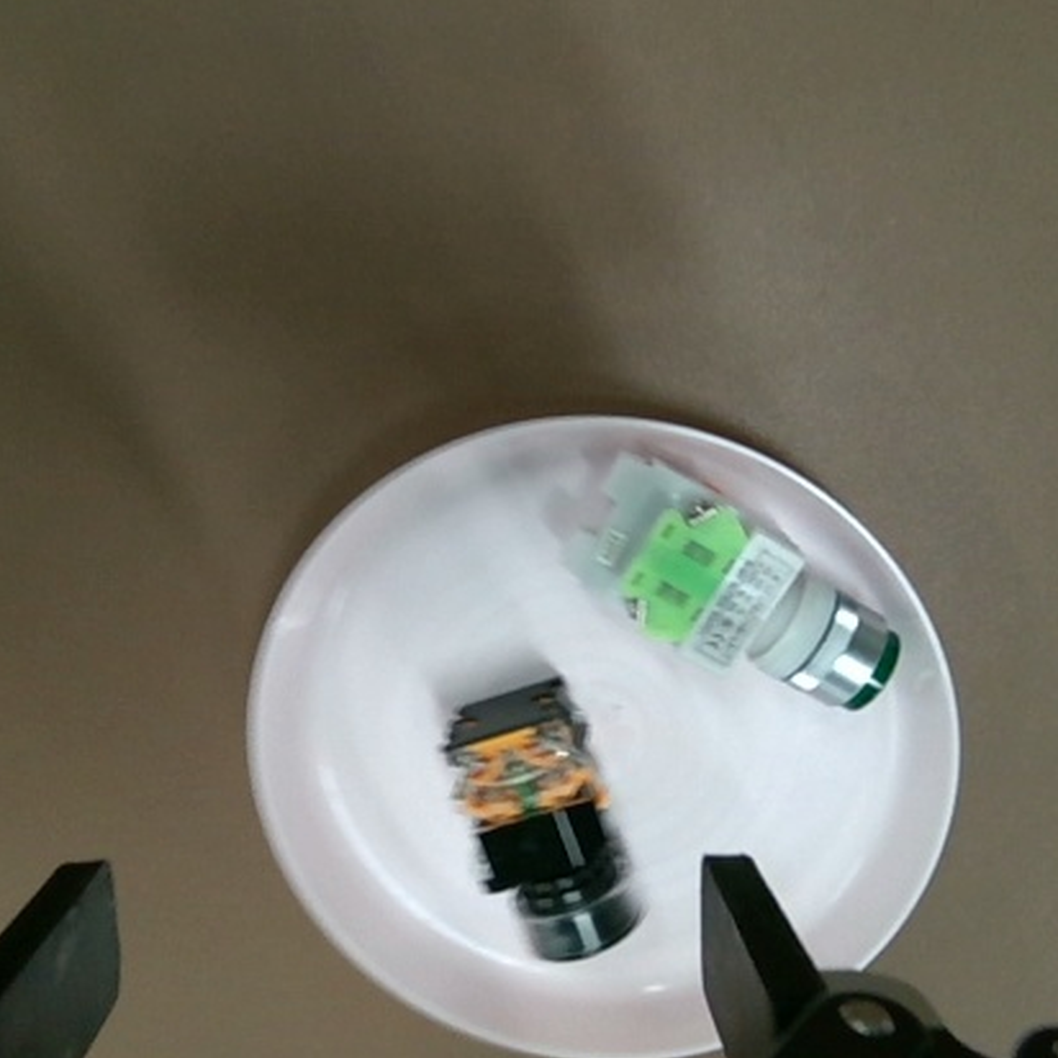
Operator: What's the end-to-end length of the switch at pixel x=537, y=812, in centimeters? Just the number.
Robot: 7.1
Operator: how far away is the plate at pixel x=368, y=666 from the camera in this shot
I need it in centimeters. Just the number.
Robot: 27.7
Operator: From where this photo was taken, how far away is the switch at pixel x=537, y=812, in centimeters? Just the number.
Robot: 25.5
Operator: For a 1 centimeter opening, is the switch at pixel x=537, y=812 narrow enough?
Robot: No
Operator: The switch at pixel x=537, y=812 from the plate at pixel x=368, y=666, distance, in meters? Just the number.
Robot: 0.061
